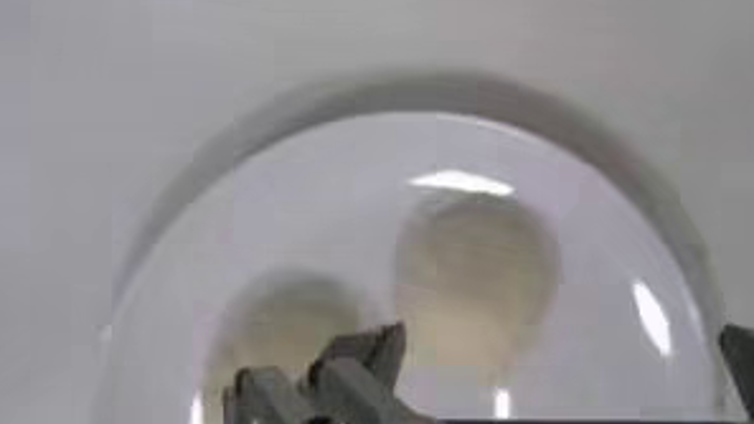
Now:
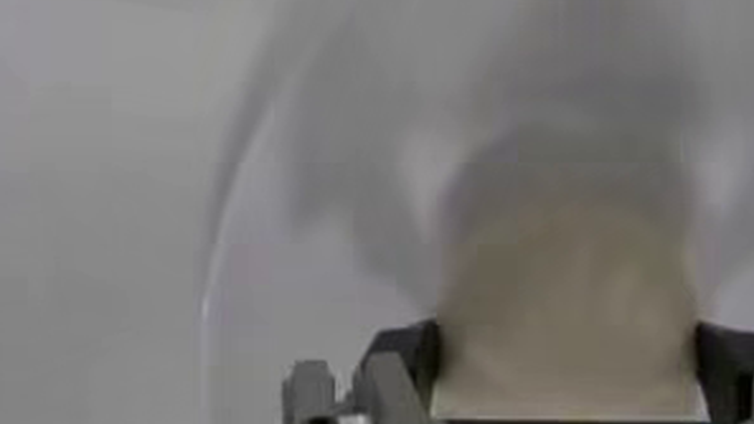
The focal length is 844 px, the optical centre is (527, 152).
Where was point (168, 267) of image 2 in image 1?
[78, 310]
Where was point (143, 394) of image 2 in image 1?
[46, 382]
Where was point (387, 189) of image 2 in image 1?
[214, 288]
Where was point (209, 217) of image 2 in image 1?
[108, 285]
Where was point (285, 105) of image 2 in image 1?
[165, 235]
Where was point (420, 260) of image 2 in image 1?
[226, 330]
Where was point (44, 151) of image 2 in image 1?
[18, 231]
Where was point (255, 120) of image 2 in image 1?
[147, 234]
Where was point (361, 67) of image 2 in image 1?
[212, 221]
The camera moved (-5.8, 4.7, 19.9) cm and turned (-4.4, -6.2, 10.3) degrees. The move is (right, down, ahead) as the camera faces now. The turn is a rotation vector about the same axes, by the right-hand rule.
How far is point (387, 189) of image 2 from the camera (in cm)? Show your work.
Same point in image 1: (214, 288)
Lens distortion: small
Without the rotation = (214, 288) rotated by (4.4, 6.2, -10.3) degrees = (339, 263)
Shift in y = 263 − 189 = 74 px
Pixels from centre = 263 − 152 = 111 px
Depth = (focal length × move down − pixels from centre × move ahead) / shift = (844 × 4.7 − 111 × 19.9) / 74 = (3966.8 − 2208.9) / 74 = 1757.9 / 74 = 23.8 cm
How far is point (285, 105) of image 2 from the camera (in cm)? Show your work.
Same point in image 1: (165, 235)
Lens distortion: small
Without the rotation = (165, 235) rotated by (4.4, 6.2, -10.3) degrees = (284, 221)
Shift in y = 221 − 105 = 116 px
Pixels from centre = 221 − 152 = 69 px
Depth = (focal length × move down − pixels from centre × move ahead) / shift = (844 × 4.7 − 69 × 19.9) / 116 = (3966.8 − 1373.1) / 116 = 2593.7 / 116 = 22.4 cm
